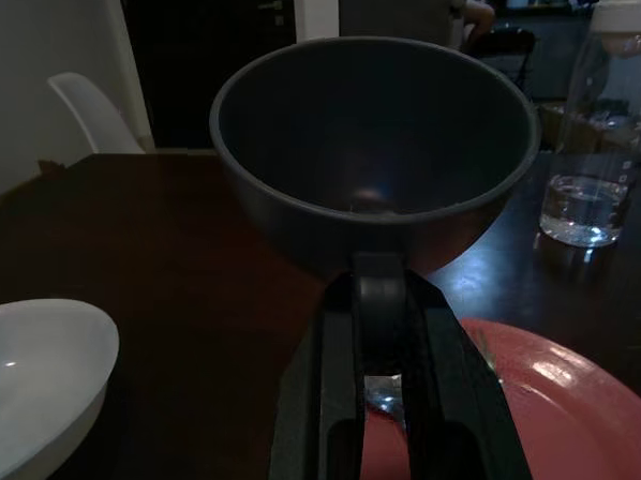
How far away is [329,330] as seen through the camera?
81 mm

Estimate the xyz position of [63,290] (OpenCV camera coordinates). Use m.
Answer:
(-0.224, 0.044, 0.382)

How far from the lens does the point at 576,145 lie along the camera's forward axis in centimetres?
39.1

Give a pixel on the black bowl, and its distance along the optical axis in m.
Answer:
(374, 137), 0.170 m

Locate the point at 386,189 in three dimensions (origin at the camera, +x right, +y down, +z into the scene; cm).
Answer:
(2.7, -2.1, 17.9)

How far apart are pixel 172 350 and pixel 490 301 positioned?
9.70 inches

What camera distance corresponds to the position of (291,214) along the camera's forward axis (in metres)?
0.100

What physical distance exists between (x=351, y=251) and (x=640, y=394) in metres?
0.254

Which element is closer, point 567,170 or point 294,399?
point 294,399

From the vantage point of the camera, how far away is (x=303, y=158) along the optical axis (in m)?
0.168

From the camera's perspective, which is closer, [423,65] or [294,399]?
[294,399]

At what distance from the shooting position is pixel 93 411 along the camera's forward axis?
0.230 metres

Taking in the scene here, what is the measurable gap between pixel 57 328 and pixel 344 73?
24.8 cm

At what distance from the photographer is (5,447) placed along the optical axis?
9.86 inches

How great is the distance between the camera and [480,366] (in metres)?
0.076

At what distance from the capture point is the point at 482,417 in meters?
0.068

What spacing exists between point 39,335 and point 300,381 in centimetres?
28.0

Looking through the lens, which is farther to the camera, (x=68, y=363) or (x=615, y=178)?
(x=615, y=178)
